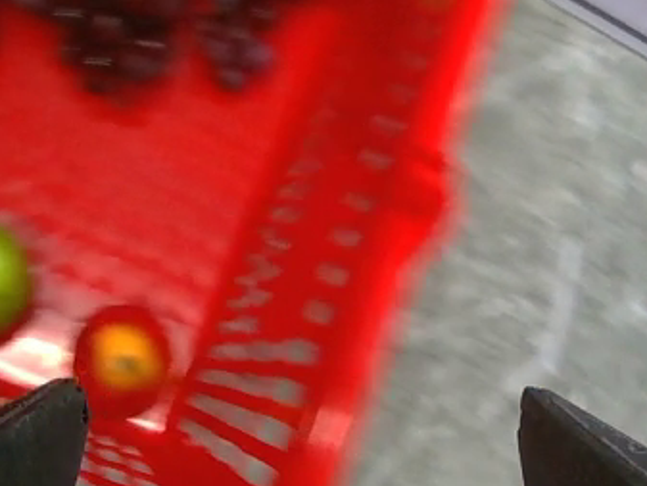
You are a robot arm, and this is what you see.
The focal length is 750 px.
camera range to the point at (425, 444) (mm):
483
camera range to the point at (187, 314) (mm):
453
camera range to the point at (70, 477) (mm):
138
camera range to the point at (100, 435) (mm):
387
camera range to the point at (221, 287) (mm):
456
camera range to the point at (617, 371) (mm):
536
